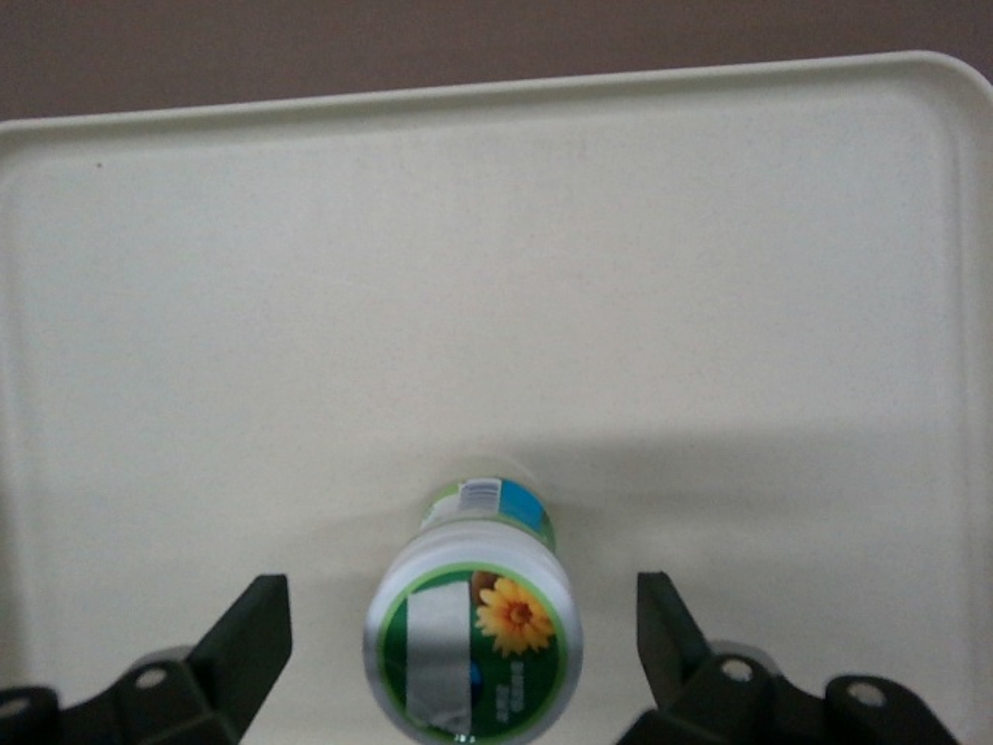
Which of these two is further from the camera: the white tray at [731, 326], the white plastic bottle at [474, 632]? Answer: the white tray
